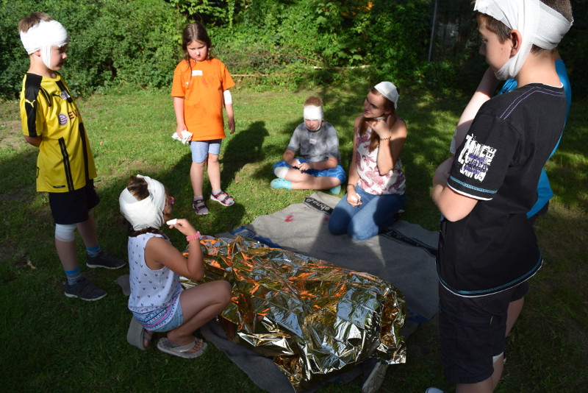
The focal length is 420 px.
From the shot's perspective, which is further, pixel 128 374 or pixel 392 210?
pixel 392 210

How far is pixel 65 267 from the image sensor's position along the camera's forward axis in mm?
3225

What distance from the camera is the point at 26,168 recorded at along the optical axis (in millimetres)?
5637

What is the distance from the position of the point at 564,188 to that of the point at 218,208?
4059 millimetres

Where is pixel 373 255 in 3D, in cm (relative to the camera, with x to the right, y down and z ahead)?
(74, 54, 391)

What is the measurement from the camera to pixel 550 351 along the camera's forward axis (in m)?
2.81

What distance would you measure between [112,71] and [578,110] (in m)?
10.3

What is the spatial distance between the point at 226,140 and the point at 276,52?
17.2ft

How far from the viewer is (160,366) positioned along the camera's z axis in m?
2.73

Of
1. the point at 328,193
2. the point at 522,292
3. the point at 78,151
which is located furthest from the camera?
the point at 328,193

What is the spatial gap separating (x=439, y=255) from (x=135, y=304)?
1797 millimetres

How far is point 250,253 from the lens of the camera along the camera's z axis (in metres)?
3.26

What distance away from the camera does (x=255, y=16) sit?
477 inches

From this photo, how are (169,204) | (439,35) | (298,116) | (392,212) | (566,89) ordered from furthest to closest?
(439,35) → (298,116) → (392,212) → (169,204) → (566,89)

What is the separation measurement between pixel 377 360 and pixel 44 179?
8.38 feet

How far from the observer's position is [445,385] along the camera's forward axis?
260 cm

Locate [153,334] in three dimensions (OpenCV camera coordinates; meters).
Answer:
(-0.98, 0.96, 2.93)

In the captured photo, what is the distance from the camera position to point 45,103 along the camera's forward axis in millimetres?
2865

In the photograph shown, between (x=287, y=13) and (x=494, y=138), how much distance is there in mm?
11721

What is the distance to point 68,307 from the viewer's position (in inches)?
126

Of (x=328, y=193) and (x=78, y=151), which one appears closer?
(x=78, y=151)

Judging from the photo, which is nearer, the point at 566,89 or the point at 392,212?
the point at 566,89

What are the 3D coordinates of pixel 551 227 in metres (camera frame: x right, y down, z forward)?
(2.60, 0.32, 4.26)
